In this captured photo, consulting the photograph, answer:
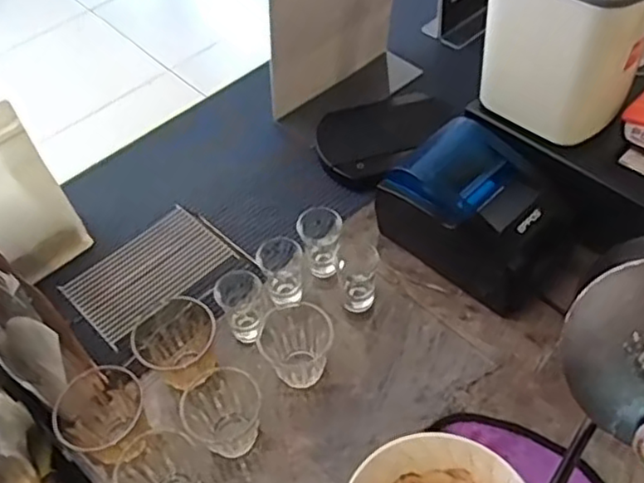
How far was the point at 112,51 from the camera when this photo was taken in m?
2.60

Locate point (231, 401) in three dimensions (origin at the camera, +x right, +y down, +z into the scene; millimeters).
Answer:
(-83, 147, 607)

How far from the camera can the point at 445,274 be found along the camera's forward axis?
69.1 centimetres

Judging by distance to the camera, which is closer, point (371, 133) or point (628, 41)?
point (628, 41)

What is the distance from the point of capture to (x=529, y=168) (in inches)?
26.08

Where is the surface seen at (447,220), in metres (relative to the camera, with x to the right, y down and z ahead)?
(0.122, -0.021, 0.639)

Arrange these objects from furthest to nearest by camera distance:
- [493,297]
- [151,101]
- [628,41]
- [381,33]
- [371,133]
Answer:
[151,101]
[381,33]
[371,133]
[493,297]
[628,41]

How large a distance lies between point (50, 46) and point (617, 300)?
105.62 inches

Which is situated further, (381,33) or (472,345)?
(381,33)

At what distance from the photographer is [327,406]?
0.62 metres

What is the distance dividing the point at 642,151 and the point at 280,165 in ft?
1.36

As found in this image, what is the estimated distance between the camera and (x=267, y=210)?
0.81 m

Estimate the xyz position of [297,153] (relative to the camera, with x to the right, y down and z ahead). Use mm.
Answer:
(-31, -114, 848)

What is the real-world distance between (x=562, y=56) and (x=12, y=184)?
1.804ft

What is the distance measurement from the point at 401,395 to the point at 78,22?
2391 mm

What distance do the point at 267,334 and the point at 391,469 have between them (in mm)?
256

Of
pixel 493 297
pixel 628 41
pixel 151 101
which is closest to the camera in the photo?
pixel 628 41

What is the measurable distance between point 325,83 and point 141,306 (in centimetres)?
41.0

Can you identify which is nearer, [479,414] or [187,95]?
[479,414]

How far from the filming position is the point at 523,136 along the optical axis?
68.1cm

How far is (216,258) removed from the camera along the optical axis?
671 millimetres

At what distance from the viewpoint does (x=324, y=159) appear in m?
0.79

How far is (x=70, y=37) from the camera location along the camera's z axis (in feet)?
8.45
